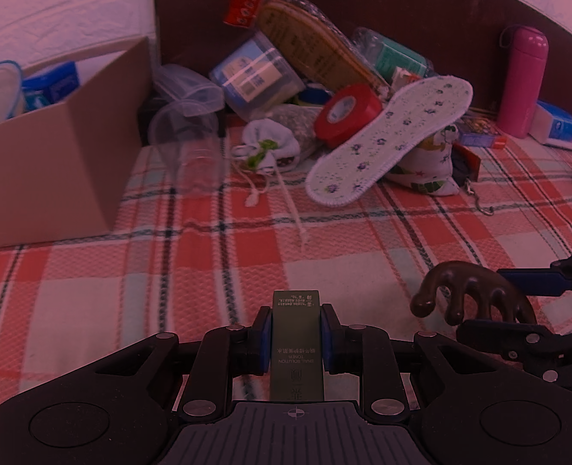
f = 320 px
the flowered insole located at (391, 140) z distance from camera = 25 cm
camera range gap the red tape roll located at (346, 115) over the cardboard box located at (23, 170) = 11 cm
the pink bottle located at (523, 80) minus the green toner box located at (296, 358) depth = 24 cm
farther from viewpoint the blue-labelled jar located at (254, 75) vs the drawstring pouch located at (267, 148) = the blue-labelled jar
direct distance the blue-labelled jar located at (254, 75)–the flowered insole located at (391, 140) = 17 cm
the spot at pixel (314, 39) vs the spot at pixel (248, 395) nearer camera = the spot at pixel (248, 395)
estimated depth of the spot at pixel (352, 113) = 28 cm
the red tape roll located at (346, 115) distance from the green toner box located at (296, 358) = 24 cm
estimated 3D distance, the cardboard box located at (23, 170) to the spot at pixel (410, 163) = 32 cm
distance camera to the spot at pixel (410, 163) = 26 cm
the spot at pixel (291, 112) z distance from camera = 31 cm
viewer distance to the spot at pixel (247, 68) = 31 cm
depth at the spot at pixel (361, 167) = 24 cm
